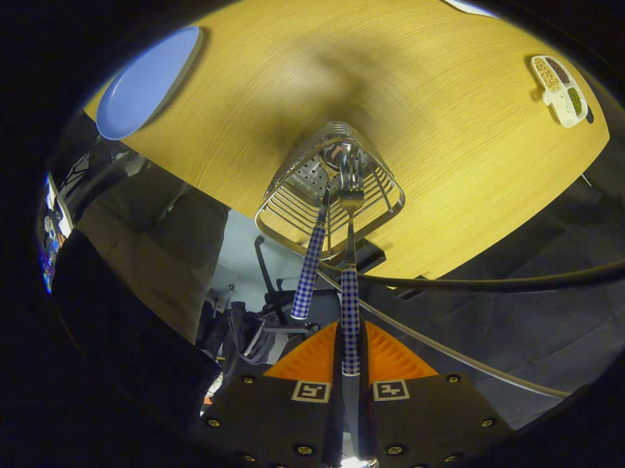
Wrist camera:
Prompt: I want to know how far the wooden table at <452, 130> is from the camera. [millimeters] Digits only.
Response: 176

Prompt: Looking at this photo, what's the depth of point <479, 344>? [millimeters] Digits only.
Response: 426

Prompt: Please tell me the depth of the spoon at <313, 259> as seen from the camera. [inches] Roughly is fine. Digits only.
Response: 7

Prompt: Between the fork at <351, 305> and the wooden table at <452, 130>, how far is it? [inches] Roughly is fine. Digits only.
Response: 9

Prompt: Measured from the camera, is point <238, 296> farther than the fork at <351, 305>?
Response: Yes.

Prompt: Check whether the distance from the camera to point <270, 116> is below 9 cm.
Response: No.

